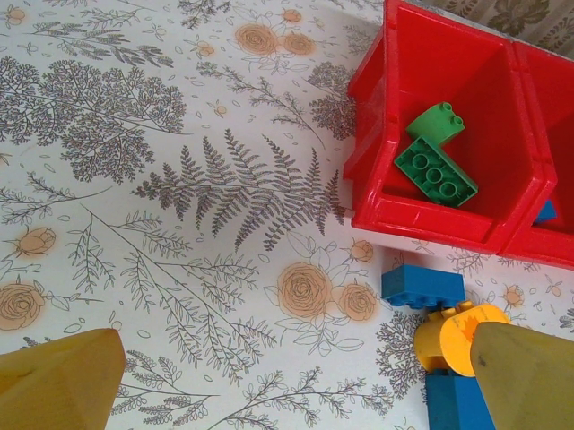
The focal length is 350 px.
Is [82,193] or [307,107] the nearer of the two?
[82,193]

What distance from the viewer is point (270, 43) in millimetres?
333

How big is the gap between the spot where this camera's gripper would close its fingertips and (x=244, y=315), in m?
0.145

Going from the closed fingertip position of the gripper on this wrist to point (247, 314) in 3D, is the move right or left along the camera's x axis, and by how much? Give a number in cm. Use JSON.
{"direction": "left", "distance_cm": 3.0}

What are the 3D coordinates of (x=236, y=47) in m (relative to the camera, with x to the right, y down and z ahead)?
(-0.050, -0.156, 0.321)

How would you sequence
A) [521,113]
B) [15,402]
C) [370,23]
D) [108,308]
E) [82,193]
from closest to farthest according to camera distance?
[15,402] → [108,308] → [82,193] → [521,113] → [370,23]

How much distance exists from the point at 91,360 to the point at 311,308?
0.581 feet

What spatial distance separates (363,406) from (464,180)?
18.5 centimetres

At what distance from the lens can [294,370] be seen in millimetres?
226

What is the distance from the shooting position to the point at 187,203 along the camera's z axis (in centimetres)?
25.1

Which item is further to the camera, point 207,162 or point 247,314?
point 207,162

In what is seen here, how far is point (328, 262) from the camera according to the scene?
0.261 meters

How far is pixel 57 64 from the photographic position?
268mm

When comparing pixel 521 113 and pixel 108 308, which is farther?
pixel 521 113

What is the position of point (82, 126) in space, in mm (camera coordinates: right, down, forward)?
(-152, -65, 253)

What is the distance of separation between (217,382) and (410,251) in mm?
175

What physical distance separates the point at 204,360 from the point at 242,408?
37 mm

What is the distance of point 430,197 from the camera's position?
294mm

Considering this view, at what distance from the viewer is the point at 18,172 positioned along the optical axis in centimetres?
23.0

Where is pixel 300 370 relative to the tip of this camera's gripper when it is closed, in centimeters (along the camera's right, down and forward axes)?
(0.5, 6.7, 13.3)

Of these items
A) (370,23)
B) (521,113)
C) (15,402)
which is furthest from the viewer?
(370,23)

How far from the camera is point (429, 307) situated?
26.5 cm

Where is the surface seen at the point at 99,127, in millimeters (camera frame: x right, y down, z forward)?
(-141, -65, 256)

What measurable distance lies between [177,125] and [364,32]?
23.5 cm

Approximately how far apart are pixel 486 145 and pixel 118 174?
29.0 centimetres

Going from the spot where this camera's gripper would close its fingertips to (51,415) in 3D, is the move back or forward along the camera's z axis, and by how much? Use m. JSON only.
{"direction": "back", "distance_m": 0.025}

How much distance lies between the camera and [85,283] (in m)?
0.214
